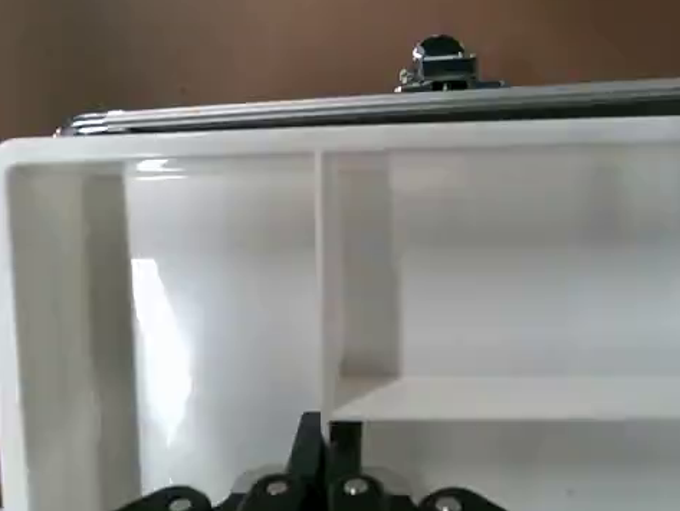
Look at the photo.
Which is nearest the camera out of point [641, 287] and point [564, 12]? point [641, 287]
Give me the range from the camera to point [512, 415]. 155 millimeters
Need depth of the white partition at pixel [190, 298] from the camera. 175 millimeters
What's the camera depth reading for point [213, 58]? 295 millimeters
